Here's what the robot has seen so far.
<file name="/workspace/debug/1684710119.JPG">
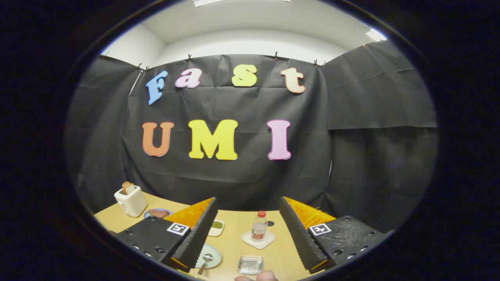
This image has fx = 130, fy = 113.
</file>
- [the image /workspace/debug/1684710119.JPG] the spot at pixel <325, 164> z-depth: 79.1cm
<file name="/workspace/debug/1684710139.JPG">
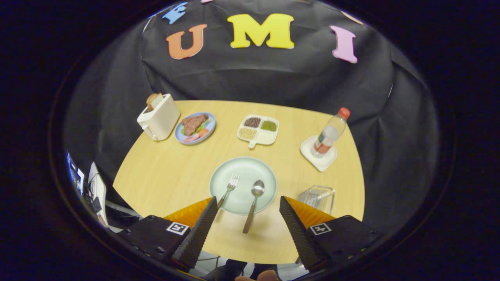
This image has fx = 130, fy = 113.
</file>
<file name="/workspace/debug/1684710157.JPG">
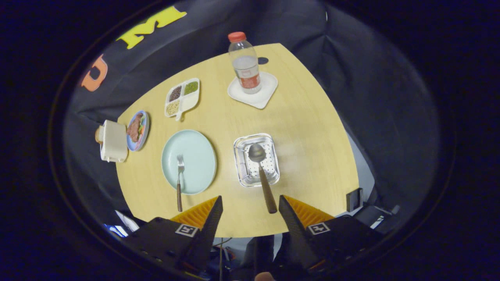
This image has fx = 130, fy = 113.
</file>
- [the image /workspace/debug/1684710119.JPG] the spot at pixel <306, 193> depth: 79.9cm
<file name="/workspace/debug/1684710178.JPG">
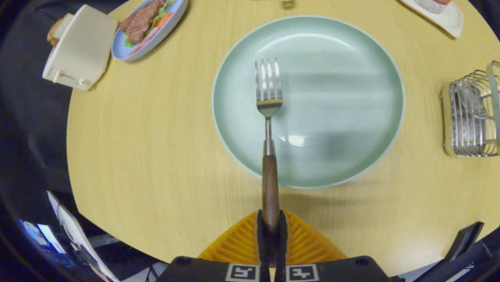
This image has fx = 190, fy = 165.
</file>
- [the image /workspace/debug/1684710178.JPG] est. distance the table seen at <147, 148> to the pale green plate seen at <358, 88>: 29.5cm
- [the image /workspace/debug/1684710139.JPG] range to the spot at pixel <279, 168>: 40.9cm
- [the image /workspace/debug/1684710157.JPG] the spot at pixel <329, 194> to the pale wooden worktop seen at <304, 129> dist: 21.2cm
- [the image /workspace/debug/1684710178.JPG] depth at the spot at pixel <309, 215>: 18.6cm
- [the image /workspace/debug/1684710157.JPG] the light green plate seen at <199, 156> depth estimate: 33.1cm
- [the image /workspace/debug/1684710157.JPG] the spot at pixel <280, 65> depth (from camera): 37.0cm
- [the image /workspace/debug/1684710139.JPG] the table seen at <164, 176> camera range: 37.5cm
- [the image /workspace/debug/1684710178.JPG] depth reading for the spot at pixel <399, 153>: 16.1cm
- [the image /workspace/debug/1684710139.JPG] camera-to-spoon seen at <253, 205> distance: 31.2cm
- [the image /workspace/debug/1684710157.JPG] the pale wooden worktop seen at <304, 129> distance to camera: 31.1cm
